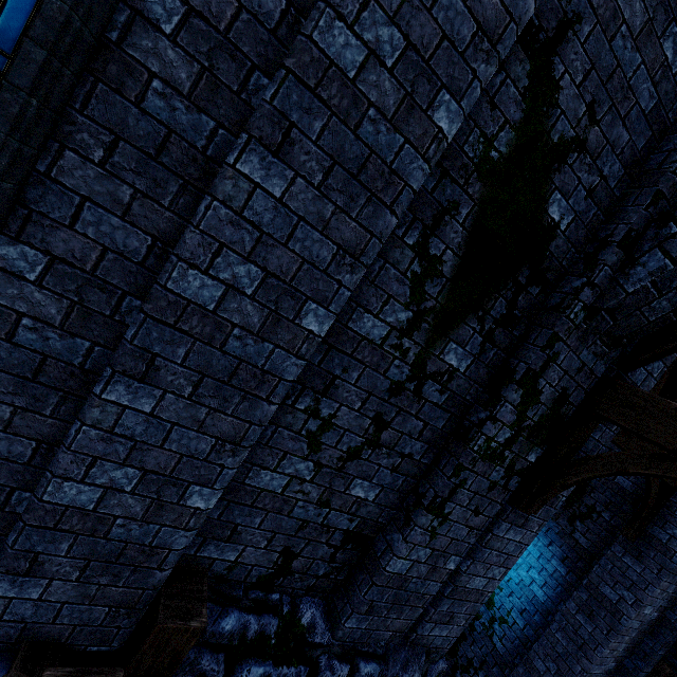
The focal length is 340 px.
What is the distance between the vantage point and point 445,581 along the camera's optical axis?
3877mm

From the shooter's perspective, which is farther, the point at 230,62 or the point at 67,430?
the point at 67,430

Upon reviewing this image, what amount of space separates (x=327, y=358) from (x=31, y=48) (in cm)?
221

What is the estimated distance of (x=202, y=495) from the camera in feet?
7.75

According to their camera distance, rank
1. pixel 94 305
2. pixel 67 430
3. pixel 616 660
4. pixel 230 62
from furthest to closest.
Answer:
pixel 616 660, pixel 67 430, pixel 94 305, pixel 230 62

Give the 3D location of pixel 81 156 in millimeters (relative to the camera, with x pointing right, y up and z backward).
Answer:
(-1352, 962, -1784)

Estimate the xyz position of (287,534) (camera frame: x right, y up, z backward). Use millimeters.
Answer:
(-474, -1814, -3129)

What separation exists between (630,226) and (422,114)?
2.28 metres

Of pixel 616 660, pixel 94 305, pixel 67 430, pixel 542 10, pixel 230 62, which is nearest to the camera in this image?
pixel 230 62

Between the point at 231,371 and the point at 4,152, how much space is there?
146 cm

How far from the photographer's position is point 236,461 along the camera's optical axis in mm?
2369

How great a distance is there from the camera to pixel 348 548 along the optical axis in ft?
11.4

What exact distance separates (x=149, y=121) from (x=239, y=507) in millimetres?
2797

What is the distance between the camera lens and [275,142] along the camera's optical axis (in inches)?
71.3

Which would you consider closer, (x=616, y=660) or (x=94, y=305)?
(x=94, y=305)

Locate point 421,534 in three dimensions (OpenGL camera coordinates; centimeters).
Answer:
(82, -193, -333)

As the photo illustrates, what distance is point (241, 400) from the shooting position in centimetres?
223

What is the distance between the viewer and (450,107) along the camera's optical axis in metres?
2.06

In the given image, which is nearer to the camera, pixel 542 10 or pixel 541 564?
pixel 542 10

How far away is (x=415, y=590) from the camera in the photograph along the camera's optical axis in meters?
3.60

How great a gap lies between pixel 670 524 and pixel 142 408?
9.07 meters

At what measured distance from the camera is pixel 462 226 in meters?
2.69

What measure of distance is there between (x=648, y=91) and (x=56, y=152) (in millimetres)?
4385
